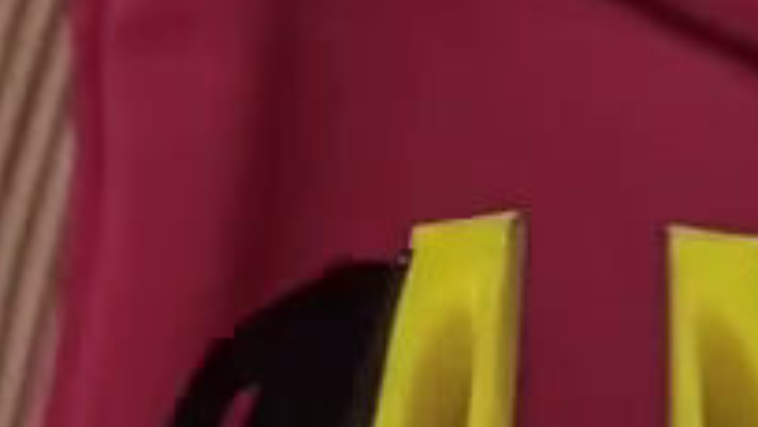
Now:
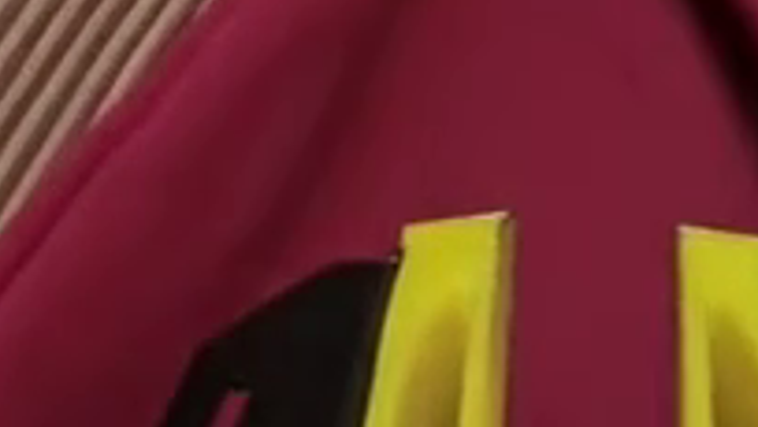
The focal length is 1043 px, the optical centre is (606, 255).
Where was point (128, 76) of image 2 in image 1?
out of view
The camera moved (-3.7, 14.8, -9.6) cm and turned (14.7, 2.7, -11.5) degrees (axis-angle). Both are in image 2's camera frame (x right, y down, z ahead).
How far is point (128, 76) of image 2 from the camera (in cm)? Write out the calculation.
Match in image 1: out of view, so can't triangulate
Depth ≈ 26.1 cm
